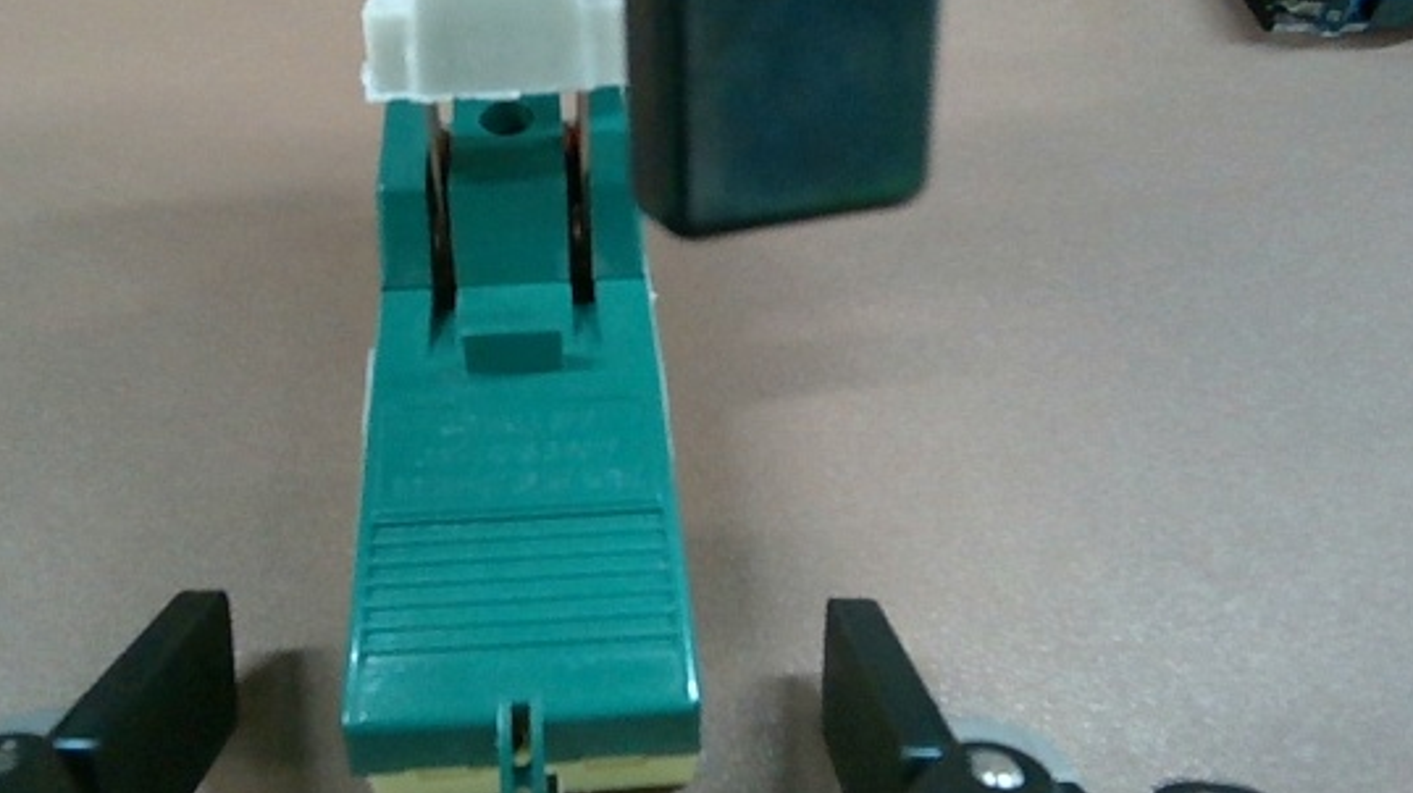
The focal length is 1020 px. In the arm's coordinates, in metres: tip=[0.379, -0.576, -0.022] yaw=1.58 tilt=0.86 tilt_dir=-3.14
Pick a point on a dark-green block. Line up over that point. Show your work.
Dark-green block: at (521, 523)
Spot straight below the gripper: (527, 658)
Gap right in the picture ~ 0.001 m
Gap up in the picture ~ 0.000 m
Picture right, in the arm's axes = (cos(yaw), sin(yaw)) = (cos(1.58), sin(1.58)) = (-0.009, 1.000)
Picture up, in the arm's axes = (-sin(yaw), cos(yaw)) = (-1.000, -0.009)
Move = gap right * picture right + gap up * picture up = 0.001 * (-0.009, 1.000) + 0.000 * (-1.000, -0.009) = (0.000, 0.001) m
Goal = tip + move = (0.379, -0.576) + (0.000, 0.001) = (0.379, -0.575) m
Length of the move = sqrt(0.000**2 + 0.001**2) = 0.001 m
Lined up already (within 0.02 m)? 0.001 < 0.02, so yes
